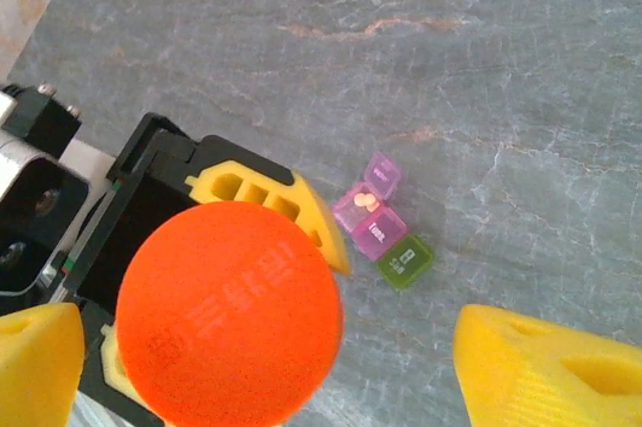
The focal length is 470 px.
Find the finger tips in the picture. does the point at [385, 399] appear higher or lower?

Lower.

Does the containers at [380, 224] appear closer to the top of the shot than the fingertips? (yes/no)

Yes.

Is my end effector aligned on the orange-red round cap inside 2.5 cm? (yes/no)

Yes.

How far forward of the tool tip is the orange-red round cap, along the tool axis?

0.7 cm.

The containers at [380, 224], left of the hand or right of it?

Right.

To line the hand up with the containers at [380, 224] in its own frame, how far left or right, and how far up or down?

Right 9.0 cm, then down 14.8 cm.

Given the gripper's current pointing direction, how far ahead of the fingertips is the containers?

24.5 cm.

